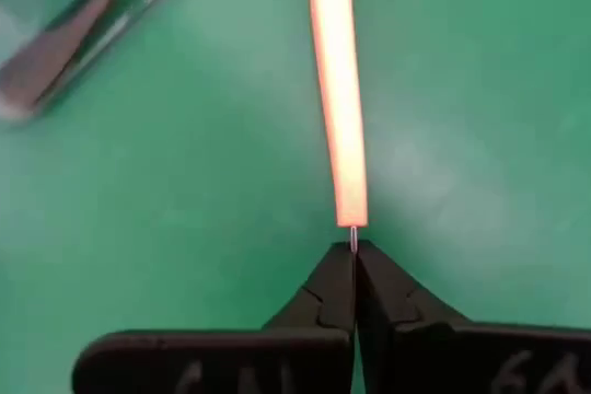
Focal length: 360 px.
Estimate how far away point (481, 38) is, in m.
0.107
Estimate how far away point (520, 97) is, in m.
0.105
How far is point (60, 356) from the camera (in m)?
0.123
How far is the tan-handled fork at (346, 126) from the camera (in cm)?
10.7
